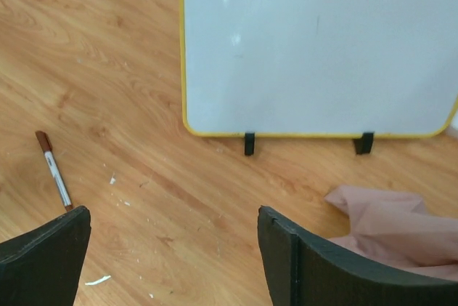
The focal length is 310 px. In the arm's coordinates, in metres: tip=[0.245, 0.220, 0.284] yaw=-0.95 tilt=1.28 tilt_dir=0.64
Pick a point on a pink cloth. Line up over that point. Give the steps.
Pink cloth: pixel (439, 247)
Going straight down, the gripper lands at: (192, 273)
Gap right in the picture ≈ 0.170 m
Gap up in the picture ≈ -0.005 m, after correcting for the viewing angle (in raw pixels, the point is above the landing spot)
Picture right, in the arm's axes = (cos(yaw), sin(yaw)) = (cos(-0.95), sin(-0.95)) = (0.582, -0.813)
Picture up, in the arm's axes = (-sin(yaw), cos(yaw)) = (0.813, 0.582)
Move = gap right × picture right + gap up × picture up = 0.170 × (0.582, -0.813) + (-0.005) × (0.813, 0.582) = (0.095, -0.141) m
New position = tip + move = (0.245, 0.220) + (0.095, -0.141) = (0.340, 0.079) m
Length of the move = √(0.095² + (-0.141)²) = 0.170 m
Lined up already (within 0.02 m)? 0.170 ≥ 0.02, so no
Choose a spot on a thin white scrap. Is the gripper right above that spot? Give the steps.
Thin white scrap: pixel (106, 278)
Going straight down, the gripper lands at: (192, 273)
Gap right in the picture ≈ -0.110 m
Gap up in the picture ≈ -0.006 m
Picture right, in the arm's axes = (cos(yaw), sin(yaw)) = (cos(-0.95), sin(-0.95)) = (0.582, -0.813)
Picture up, in the arm's axes = (-sin(yaw), cos(yaw)) = (0.813, 0.582)
Move = gap right × picture right + gap up × picture up = -0.110 × (0.582, -0.813) + (-0.006) × (0.813, 0.582) = (-0.069, 0.086) m
New position = tip + move = (0.245, 0.220) + (-0.069, 0.086) = (0.176, 0.306) m
Length of the move = √((-0.069)² + 0.086²) = 0.110 m
Lined up (within 0.02 m)? 0.110 ≥ 0.02, so no
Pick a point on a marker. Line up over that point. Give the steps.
Marker: pixel (42, 137)
Going straight down, the gripper lands at: (192, 273)
Gap right in the picture ≈ -0.226 m
Gap up in the picture ≈ 0.194 m
Picture right, in the arm's axes = (cos(yaw), sin(yaw)) = (cos(-0.95), sin(-0.95)) = (0.582, -0.813)
Picture up, in the arm's axes = (-sin(yaw), cos(yaw)) = (0.813, 0.582)
Move = gap right × picture right + gap up × picture up = -0.226 × (0.582, -0.813) + 0.194 × (0.813, 0.582) = (0.026, 0.297) m
New position = tip + move = (0.245, 0.220) + (0.026, 0.297) = (0.271, 0.517) m
Length of the move = √(0.026² + 0.297²) = 0.298 m
Lined up already (within 0.02 m)? 0.298 ≥ 0.02, so no
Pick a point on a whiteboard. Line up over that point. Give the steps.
Whiteboard: pixel (305, 68)
Going straight down, the gripper lands at: (192, 273)
Gap right in the picture ≈ 0.141 m
Gap up in the picture ≈ 0.225 m
Picture right, in the arm's axes = (cos(yaw), sin(yaw)) = (cos(-0.95), sin(-0.95)) = (0.582, -0.813)
Picture up, in the arm's axes = (-sin(yaw), cos(yaw)) = (0.813, 0.582)
Move = gap right × picture right + gap up × picture up = 0.141 × (0.582, -0.813) + 0.225 × (0.813, 0.582) = (0.265, 0.016) m
New position = tip + move = (0.245, 0.220) + (0.265, 0.016) = (0.510, 0.236) m
Length of the move = √(0.265² + 0.016²) = 0.265 m
Lined up already (within 0.02 m)? 0.265 ≥ 0.02, so no
